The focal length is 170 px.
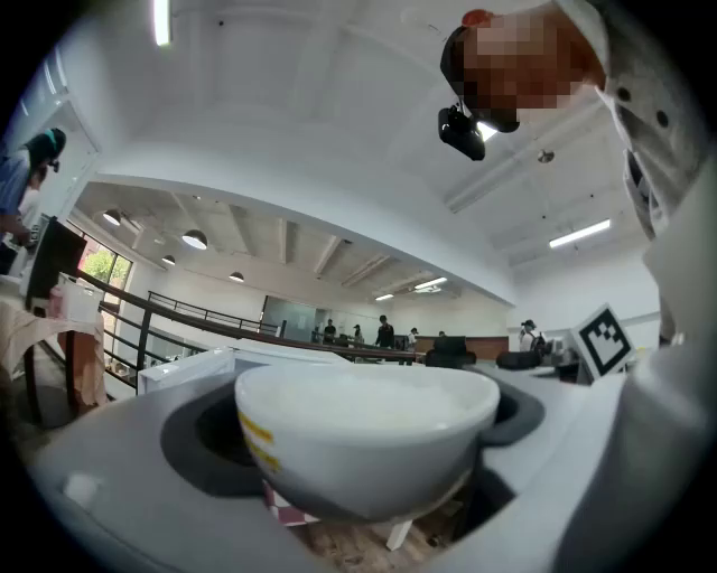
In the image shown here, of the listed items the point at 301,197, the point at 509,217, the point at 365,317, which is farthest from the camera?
the point at 365,317

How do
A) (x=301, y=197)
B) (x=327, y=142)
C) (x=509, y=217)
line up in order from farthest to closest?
1. (x=509, y=217)
2. (x=327, y=142)
3. (x=301, y=197)

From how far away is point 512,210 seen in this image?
2.47 m

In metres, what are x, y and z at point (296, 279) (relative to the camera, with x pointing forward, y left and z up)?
(5.738, 2.272, 0.246)

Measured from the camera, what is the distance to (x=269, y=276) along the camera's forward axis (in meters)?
5.36

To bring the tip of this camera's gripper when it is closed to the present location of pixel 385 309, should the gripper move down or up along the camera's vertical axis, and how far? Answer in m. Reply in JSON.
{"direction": "down", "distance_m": 0.790}

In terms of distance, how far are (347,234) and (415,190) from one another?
147.5 centimetres

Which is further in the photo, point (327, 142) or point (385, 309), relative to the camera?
point (385, 309)

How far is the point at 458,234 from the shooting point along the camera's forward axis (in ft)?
8.74

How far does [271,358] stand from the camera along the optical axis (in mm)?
496

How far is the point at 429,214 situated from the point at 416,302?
4293 millimetres

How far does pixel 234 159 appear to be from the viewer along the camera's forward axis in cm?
131.8

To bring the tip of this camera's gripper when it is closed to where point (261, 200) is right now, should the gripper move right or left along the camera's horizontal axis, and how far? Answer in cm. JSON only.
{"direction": "left", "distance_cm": 95.4}

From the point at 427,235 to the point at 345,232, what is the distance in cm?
121.9

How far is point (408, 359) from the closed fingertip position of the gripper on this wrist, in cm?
187.0

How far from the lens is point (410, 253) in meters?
2.02

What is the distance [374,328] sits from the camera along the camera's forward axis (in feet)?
18.90

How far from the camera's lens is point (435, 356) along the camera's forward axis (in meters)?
1.52

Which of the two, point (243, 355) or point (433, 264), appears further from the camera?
point (433, 264)

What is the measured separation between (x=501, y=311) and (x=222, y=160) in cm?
656.2

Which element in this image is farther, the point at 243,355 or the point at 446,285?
the point at 446,285

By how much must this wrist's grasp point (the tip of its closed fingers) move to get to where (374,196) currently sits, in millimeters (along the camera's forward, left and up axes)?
(1871, -166, 1187)

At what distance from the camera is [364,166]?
202.4 cm

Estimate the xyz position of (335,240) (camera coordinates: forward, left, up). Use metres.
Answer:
(4.389, 0.674, 1.232)

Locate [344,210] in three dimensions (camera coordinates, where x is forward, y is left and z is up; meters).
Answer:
(1.742, 0.178, 0.819)

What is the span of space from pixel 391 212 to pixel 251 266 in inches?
203.24

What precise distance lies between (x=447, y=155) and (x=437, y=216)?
0.97 metres
